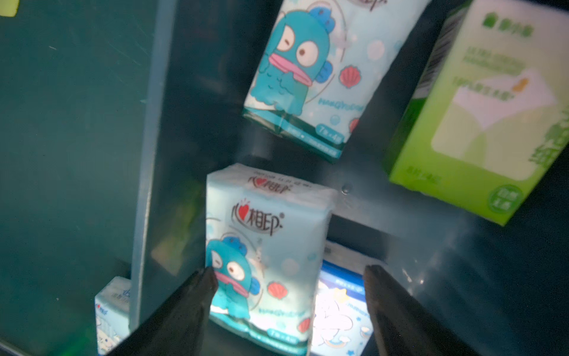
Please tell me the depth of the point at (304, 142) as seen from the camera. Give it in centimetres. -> About 9.3 cm
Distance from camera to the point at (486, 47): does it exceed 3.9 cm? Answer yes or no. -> Yes
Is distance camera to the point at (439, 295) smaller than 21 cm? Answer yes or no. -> Yes
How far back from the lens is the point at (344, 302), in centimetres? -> About 11.4 cm
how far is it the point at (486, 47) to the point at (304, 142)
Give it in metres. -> About 0.076 m
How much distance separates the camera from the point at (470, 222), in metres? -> About 0.114 m
